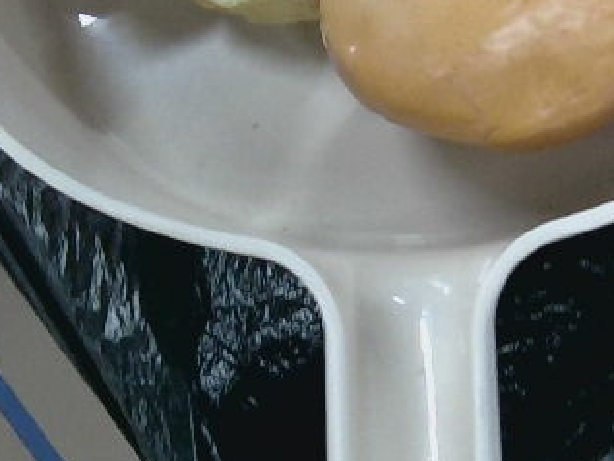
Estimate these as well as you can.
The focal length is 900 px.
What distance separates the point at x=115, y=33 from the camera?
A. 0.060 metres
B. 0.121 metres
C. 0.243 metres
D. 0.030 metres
C
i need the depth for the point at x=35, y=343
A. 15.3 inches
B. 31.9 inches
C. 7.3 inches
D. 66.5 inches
A
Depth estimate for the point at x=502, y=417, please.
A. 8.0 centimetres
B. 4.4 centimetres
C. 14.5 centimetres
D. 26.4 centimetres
D
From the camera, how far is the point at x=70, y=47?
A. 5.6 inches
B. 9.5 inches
B
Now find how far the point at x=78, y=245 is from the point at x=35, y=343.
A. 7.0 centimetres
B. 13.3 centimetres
B
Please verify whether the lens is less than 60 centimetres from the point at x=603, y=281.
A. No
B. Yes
B
